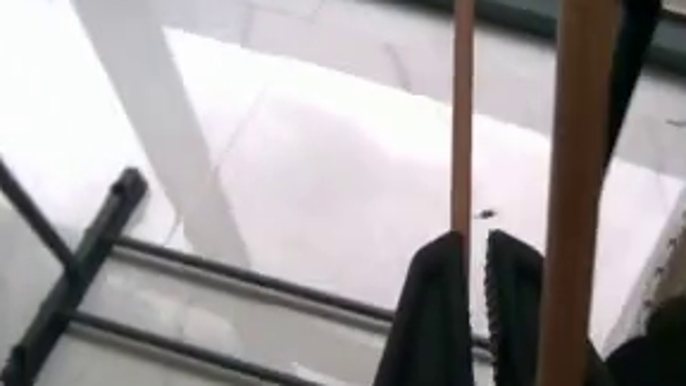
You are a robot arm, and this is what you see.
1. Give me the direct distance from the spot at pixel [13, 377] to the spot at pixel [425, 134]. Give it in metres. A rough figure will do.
Estimated: 0.8 meters.
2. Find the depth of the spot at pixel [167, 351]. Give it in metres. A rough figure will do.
It's about 1.2 meters away.
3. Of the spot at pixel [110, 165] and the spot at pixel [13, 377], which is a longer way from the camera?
The spot at pixel [110, 165], I'd say.
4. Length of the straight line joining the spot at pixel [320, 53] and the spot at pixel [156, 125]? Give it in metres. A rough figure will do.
0.3 meters
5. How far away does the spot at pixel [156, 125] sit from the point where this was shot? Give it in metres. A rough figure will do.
Looks like 1.4 meters.
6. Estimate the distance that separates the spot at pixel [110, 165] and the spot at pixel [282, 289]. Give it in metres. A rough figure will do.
Best guess: 0.4 meters.
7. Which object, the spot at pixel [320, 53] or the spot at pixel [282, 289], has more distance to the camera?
The spot at pixel [320, 53], it's more distant.
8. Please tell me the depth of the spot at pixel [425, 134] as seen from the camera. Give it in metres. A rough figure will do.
1.4 meters from the camera.
